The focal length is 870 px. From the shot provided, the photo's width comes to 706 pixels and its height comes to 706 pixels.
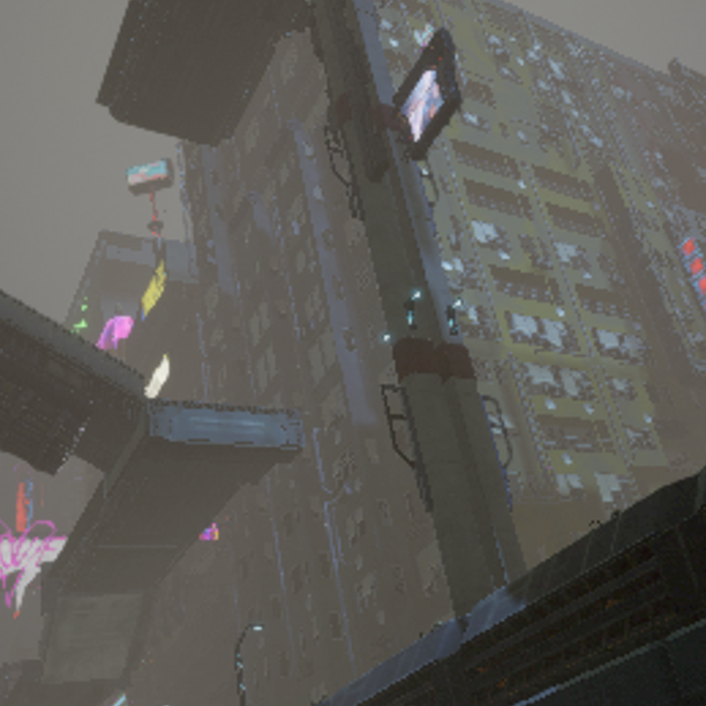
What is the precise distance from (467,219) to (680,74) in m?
31.0

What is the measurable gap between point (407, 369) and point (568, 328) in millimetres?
25623

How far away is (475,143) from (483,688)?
41141mm

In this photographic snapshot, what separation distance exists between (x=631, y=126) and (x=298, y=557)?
39.4m

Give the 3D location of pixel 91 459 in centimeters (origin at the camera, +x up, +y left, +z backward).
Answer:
(-422, 984, -3535)

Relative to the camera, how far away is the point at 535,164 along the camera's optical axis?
53.1 m

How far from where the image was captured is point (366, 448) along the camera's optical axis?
38.9m

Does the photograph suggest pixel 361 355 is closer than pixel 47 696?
Yes

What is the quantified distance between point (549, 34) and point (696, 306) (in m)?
25.2

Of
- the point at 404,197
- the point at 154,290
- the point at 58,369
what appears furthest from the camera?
the point at 154,290

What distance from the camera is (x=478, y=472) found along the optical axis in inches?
843

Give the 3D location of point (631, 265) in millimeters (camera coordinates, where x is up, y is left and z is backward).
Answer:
(5199, -16793, -50836)

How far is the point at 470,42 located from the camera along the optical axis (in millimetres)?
57361

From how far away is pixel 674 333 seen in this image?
155 ft

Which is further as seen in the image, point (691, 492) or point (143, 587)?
point (143, 587)

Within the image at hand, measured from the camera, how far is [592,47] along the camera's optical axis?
66.4m

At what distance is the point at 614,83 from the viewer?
64983 mm

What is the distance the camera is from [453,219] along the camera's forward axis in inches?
1825

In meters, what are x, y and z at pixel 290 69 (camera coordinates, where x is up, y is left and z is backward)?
(16.73, 3.30, -54.53)

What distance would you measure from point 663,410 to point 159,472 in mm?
26473

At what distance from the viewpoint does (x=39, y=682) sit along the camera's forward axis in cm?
4841

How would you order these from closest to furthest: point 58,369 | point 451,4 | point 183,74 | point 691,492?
point 691,492, point 58,369, point 183,74, point 451,4

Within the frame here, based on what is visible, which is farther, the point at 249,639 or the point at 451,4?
the point at 451,4
